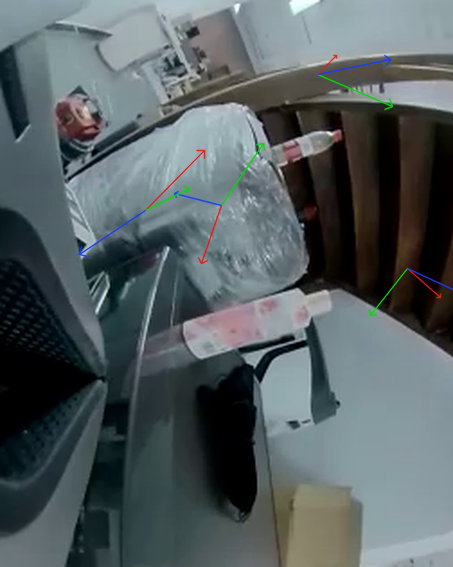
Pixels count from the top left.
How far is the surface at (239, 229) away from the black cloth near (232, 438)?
21.7 in
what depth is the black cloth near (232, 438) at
14.3 in
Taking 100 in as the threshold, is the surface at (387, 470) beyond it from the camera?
nope
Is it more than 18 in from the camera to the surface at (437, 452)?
yep
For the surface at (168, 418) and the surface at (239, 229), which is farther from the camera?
the surface at (239, 229)
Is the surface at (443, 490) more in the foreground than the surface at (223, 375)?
nope
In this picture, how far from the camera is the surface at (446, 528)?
28.5 in
